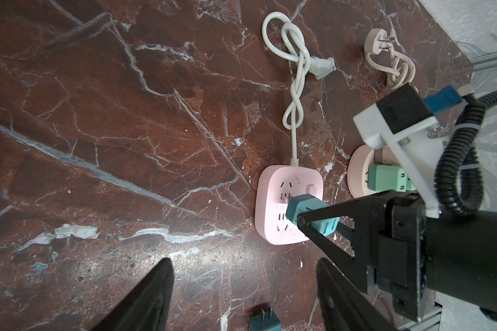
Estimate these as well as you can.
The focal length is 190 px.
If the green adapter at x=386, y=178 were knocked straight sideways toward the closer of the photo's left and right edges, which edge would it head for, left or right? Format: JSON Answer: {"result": "right"}
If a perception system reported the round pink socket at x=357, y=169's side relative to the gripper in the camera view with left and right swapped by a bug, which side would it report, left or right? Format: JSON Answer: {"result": "left"}
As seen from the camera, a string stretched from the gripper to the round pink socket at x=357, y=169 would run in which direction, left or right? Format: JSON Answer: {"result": "right"}
